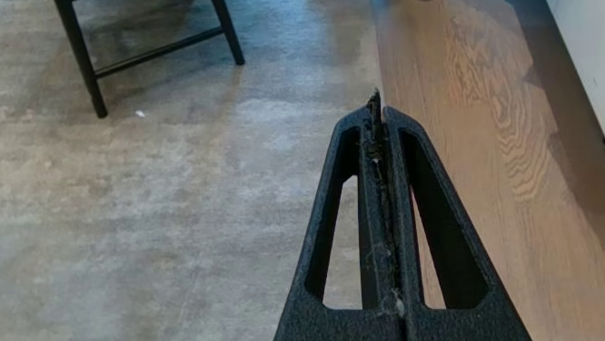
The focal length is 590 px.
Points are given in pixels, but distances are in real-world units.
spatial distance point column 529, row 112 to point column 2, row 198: 1.34m.
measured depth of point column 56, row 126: 1.58m.
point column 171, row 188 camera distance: 1.44m.
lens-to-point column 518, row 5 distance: 1.74m.
